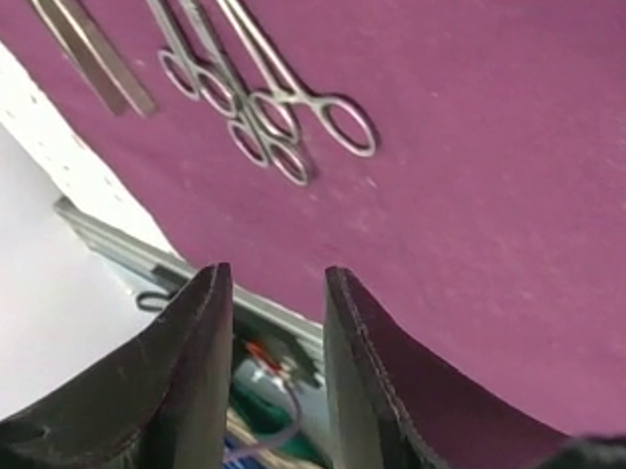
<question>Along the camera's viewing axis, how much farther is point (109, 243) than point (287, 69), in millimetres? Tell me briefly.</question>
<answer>Around 533mm deeper.</answer>
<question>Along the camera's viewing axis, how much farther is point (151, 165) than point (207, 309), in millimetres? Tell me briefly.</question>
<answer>Around 381mm deeper.</answer>
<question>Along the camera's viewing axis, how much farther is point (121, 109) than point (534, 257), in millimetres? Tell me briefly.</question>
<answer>Around 164mm deeper.</answer>
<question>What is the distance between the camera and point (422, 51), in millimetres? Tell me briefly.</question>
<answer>Somewhere near 232mm.</answer>
